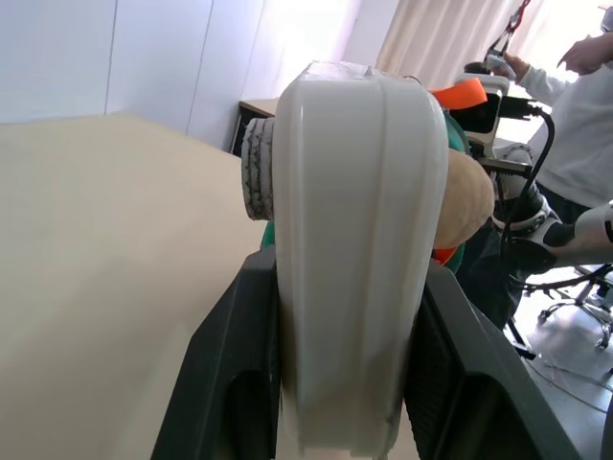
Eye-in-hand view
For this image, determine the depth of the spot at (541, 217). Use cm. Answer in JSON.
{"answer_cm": 41.4}
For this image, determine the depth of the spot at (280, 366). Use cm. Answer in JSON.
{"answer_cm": 7.0}
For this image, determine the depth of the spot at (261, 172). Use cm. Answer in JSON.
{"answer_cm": 7.1}
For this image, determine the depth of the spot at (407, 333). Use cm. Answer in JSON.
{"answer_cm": 6.6}
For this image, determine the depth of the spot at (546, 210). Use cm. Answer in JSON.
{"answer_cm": 41.9}
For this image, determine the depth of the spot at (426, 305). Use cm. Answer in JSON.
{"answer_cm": 6.6}
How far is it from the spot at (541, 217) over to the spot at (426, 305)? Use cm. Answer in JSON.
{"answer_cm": 42.3}
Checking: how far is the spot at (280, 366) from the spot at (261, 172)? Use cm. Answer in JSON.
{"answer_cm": 3.7}
